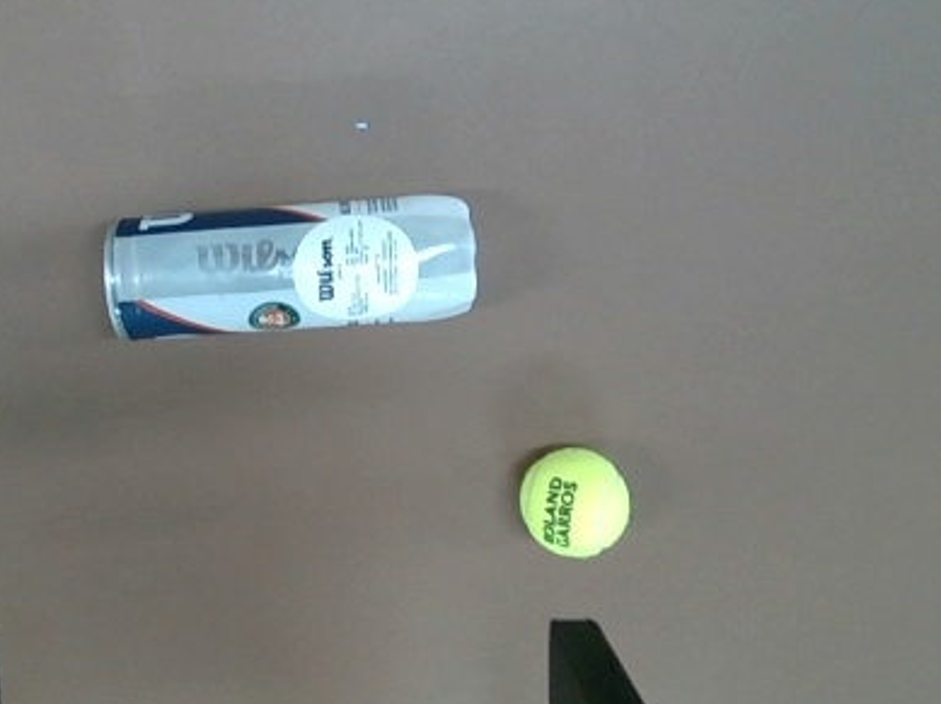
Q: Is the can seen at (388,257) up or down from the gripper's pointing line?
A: up
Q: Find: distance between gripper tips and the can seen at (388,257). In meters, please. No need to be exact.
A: 0.38
